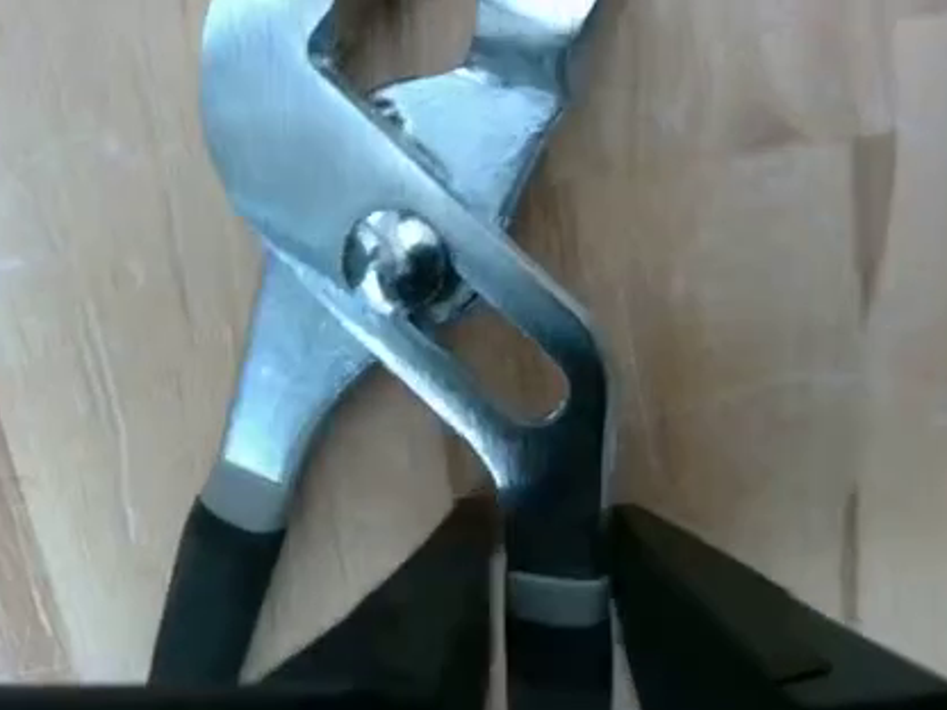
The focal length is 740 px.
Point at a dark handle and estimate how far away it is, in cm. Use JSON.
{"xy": [224, 554], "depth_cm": 10.0}
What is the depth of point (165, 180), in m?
0.09
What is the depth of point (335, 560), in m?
0.11
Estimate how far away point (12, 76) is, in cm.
9.1
